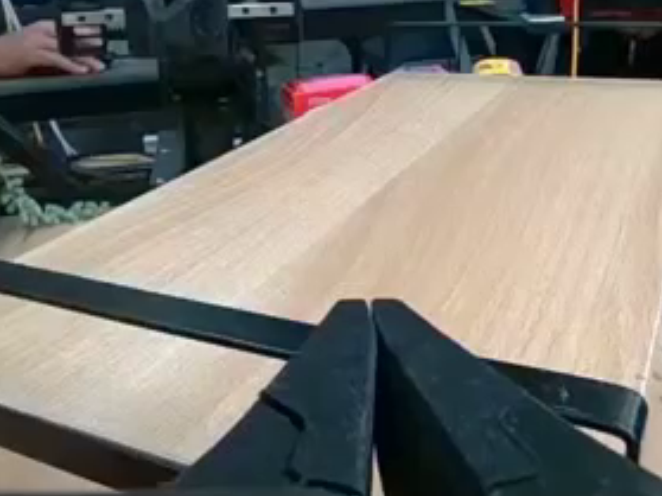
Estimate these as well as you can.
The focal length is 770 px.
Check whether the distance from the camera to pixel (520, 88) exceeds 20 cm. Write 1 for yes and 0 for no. 1
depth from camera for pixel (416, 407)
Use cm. about 7.8 cm
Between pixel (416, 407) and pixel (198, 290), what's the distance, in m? about 0.162 m
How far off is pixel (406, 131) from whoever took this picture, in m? about 0.395 m
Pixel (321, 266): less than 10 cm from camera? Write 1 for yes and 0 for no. 0
